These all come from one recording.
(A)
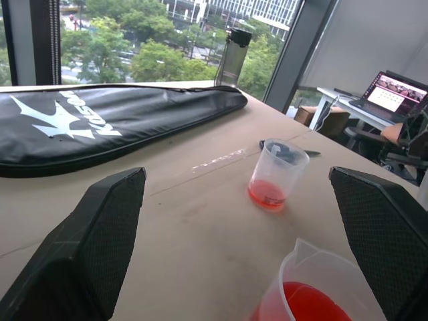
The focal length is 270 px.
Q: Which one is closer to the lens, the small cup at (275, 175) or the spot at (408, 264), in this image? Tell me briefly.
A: The spot at (408, 264), it seems.
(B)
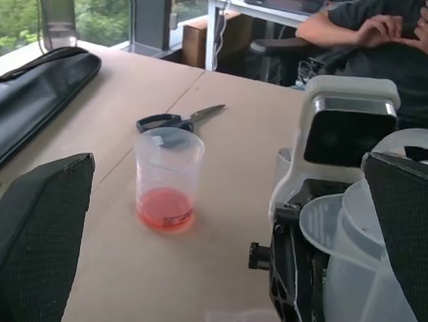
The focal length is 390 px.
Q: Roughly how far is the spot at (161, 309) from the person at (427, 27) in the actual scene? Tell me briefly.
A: Looks like 82.4 cm.
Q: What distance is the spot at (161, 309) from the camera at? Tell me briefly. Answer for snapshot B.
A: Maybe 33.3 cm.
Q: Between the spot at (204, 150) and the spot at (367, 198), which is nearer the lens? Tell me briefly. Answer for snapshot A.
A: The spot at (367, 198) is closer.
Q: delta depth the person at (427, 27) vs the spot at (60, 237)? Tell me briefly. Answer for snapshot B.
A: By about 76.3 cm.
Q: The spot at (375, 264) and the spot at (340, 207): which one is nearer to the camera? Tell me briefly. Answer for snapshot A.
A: The spot at (375, 264) is the nearer one.
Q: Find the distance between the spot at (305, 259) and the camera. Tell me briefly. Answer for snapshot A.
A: Roughly 22.8 cm from the viewpoint.
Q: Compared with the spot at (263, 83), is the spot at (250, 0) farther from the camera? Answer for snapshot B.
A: Yes.
